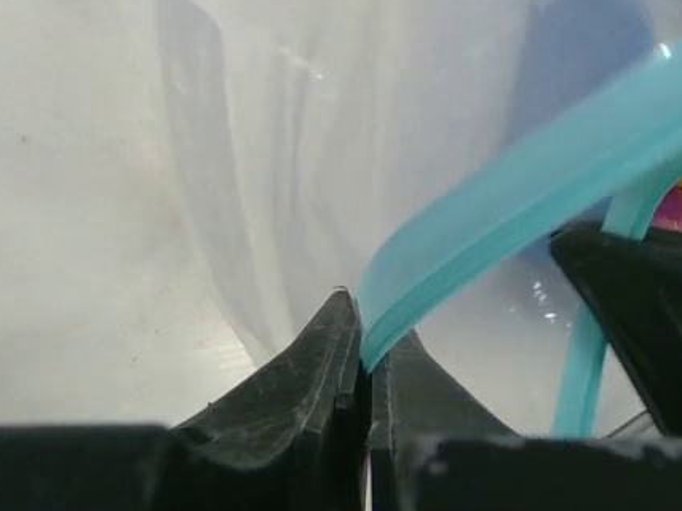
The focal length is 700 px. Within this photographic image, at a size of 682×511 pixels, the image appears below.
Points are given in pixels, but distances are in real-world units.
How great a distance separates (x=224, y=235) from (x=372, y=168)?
11.6 centimetres

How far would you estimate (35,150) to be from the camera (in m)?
0.312

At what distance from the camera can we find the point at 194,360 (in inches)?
14.46

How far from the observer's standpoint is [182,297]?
0.363m

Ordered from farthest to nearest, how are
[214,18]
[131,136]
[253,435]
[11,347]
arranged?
1. [214,18]
2. [131,136]
3. [11,347]
4. [253,435]

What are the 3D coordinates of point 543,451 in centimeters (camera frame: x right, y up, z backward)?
(1.0, -1.0, -3.3)

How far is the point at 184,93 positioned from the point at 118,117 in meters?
0.040

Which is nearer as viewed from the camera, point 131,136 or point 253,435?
point 253,435

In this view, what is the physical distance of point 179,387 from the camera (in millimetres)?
363

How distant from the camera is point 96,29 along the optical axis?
1.078 feet

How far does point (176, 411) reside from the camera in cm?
36.1

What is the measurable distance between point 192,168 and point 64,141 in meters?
0.066

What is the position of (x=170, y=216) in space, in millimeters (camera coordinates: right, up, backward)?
(-86, 20, -357)

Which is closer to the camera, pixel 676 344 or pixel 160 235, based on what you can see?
pixel 676 344

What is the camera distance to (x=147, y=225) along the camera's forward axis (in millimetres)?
349

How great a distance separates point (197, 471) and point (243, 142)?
359mm

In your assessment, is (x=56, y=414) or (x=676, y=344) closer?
(x=676, y=344)

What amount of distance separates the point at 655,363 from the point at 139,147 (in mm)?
252

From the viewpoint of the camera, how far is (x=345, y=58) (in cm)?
43.8

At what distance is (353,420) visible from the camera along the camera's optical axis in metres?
0.106

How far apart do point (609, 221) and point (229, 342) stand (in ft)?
0.737

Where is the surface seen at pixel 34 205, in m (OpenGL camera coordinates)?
(-0.133, 0.022, -0.312)

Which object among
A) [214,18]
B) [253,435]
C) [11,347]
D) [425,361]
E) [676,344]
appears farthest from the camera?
[214,18]
